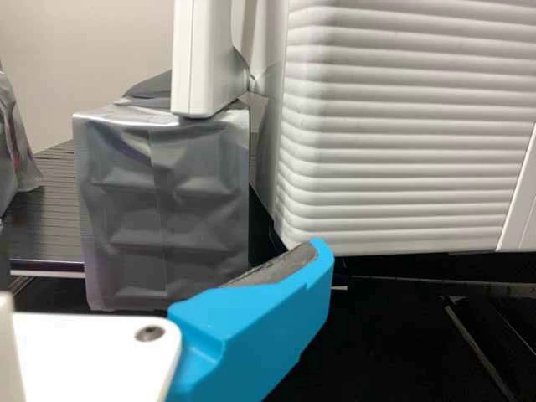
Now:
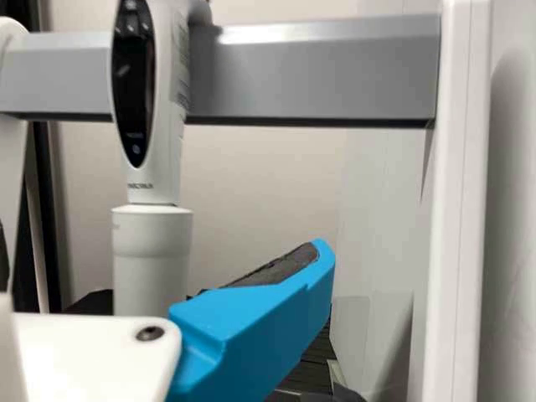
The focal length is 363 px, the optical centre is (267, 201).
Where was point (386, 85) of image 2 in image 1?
out of view
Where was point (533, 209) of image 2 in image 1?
out of view
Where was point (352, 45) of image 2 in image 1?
out of view
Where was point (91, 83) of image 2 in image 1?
out of view
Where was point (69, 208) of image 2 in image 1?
out of view
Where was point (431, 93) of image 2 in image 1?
out of view
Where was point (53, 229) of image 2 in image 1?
out of view
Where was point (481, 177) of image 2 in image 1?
out of view
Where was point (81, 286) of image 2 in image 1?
out of view
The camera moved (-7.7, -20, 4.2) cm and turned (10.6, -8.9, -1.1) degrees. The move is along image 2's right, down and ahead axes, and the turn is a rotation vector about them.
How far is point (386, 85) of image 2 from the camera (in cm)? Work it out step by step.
In image 1: out of view, so can't triangulate
Estimated depth ≈ 17.0 cm
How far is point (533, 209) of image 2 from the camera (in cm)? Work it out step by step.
In image 1: out of view, so can't triangulate
Estimated depth ≈ 16.2 cm
